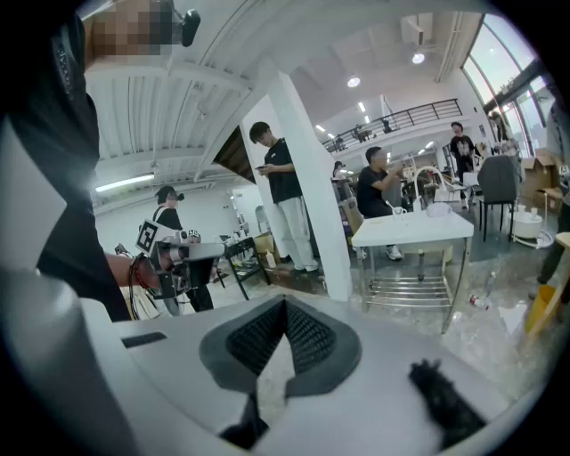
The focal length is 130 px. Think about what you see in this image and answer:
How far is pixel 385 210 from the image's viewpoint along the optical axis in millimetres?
1214

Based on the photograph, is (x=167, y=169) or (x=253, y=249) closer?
(x=253, y=249)

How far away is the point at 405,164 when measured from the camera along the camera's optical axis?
3.453ft

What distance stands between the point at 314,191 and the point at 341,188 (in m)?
1.286

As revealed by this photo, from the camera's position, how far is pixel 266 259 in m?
2.119

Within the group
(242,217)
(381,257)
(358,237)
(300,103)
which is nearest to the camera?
(358,237)

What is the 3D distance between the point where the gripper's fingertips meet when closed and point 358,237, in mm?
830

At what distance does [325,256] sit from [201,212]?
3813 millimetres

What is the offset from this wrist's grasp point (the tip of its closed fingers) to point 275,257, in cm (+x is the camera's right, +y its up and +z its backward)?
(-16.5, -40.5, -193.7)

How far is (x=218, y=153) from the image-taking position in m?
2.550

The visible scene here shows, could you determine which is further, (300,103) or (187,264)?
(300,103)

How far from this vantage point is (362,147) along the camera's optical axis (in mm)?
4891

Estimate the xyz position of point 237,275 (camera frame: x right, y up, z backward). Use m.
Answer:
(-0.678, -0.650, -1.726)

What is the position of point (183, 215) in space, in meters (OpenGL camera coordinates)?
(-2.911, 0.349, -3.256)

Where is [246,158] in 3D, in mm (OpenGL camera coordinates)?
(-887, 1520, -2687)

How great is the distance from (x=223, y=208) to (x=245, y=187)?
1.039 metres

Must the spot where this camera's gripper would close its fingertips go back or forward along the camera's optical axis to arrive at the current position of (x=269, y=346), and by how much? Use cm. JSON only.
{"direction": "back", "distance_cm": 2.4}

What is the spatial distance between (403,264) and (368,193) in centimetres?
86.3

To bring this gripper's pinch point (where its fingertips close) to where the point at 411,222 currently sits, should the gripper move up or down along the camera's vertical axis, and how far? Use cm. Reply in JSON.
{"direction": "up", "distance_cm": 9.7}

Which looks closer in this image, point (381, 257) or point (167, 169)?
point (381, 257)

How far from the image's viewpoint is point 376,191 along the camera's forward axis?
1331 mm

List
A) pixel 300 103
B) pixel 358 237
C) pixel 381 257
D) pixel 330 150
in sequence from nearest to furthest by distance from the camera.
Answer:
pixel 358 237 → pixel 300 103 → pixel 381 257 → pixel 330 150

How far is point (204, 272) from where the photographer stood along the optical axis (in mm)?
241

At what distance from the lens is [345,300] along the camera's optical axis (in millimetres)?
1302

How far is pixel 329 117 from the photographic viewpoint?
16.037 feet

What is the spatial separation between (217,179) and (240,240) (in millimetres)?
2547

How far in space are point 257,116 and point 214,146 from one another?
40.49 inches
